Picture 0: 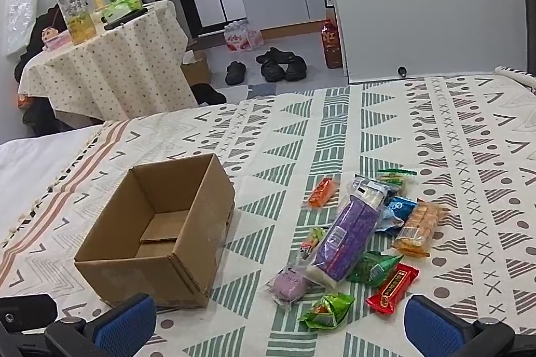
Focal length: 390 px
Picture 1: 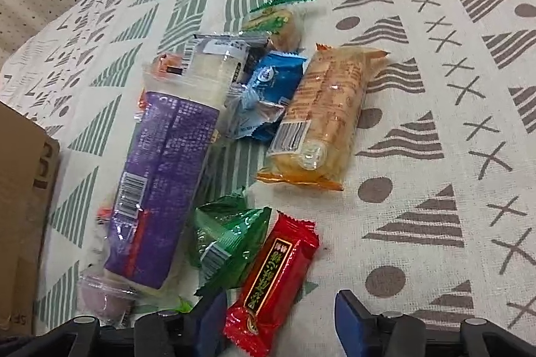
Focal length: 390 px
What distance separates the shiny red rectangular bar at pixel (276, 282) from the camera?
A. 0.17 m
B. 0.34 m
A
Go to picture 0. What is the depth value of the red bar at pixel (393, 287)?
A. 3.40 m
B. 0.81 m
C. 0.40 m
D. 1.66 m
C
